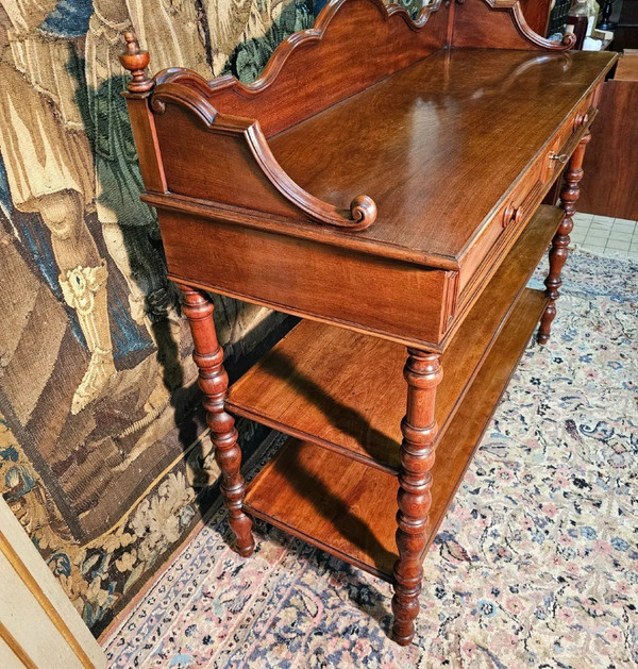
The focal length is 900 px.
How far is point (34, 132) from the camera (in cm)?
174.5
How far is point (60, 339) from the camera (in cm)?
189.5
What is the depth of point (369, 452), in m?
1.925
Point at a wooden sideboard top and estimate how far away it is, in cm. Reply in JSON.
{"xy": [439, 141], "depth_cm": 194.2}
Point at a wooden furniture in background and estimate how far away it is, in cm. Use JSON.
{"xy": [615, 148], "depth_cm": 356.4}
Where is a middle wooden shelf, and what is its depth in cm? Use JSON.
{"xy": [370, 369], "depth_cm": 214.2}
